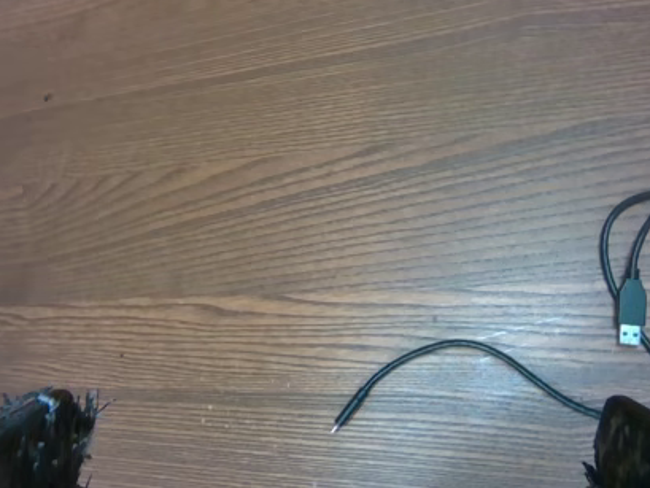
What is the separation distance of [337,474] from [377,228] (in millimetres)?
177

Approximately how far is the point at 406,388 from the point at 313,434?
0.241 feet

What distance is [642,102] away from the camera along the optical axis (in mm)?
356

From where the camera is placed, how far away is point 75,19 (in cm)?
57.8

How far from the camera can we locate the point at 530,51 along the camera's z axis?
0.395 meters

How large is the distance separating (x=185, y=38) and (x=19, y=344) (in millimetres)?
326

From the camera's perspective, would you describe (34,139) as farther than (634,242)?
Yes

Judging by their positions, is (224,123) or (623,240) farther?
(224,123)

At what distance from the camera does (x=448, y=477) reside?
0.332 metres

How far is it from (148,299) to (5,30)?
40.9 cm

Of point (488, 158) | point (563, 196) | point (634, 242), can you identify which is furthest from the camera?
point (488, 158)

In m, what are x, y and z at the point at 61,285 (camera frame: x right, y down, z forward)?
(-0.238, 0.037, 0.476)

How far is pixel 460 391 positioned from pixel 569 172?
0.173 metres

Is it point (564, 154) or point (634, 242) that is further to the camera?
point (564, 154)

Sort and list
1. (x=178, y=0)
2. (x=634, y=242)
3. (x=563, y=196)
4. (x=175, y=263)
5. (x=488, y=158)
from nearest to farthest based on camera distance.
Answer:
(x=634, y=242) → (x=563, y=196) → (x=488, y=158) → (x=175, y=263) → (x=178, y=0)

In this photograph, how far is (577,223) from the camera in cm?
34.8

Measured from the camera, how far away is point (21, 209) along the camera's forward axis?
20.45 inches

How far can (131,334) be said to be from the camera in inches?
17.24

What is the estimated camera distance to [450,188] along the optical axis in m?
0.385

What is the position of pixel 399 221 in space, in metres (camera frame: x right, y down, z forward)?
(0.057, -0.017, 0.390)

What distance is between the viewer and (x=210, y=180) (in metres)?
0.456

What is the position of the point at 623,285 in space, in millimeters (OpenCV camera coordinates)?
(188, 26, 315)

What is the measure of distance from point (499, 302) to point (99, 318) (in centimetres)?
33.1
